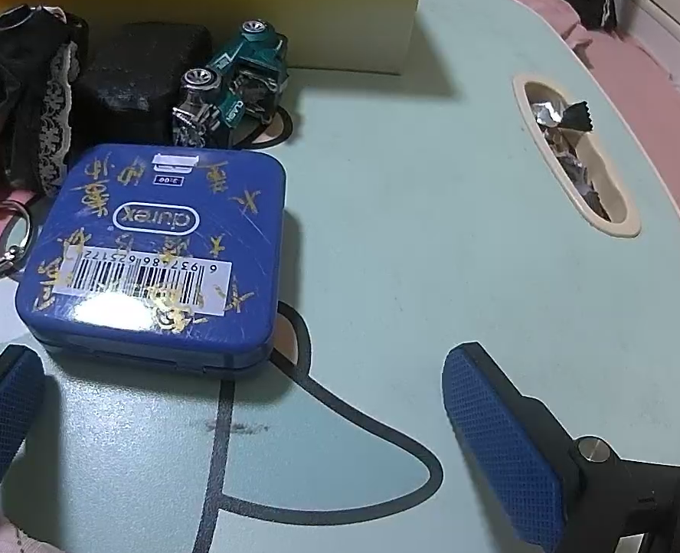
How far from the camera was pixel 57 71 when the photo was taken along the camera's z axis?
107 mm

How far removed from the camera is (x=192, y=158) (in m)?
0.124

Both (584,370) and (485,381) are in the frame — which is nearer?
(485,381)

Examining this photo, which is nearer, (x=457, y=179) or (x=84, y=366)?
(x=84, y=366)

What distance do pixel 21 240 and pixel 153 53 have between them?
8.1 cm

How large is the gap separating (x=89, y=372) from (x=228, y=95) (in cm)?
9.5

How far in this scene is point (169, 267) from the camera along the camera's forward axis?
10.4 centimetres

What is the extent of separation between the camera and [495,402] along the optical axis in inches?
3.56

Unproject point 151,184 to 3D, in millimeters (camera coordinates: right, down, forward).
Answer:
(-50, -24, 117)

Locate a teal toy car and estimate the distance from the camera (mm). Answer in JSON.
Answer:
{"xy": [244, 76], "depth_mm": 147}

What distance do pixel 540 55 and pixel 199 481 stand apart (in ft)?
0.908

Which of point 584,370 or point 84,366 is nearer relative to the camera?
point 84,366

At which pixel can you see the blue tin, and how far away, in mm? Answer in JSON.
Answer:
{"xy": [160, 253], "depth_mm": 106}

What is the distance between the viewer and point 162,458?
0.099 m

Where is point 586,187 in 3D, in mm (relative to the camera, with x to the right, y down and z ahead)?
(108, -34, 180)

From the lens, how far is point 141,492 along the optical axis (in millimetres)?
93

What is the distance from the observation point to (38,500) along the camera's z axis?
0.085 metres

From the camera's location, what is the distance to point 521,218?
0.528ft

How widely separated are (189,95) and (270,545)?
0.422 ft
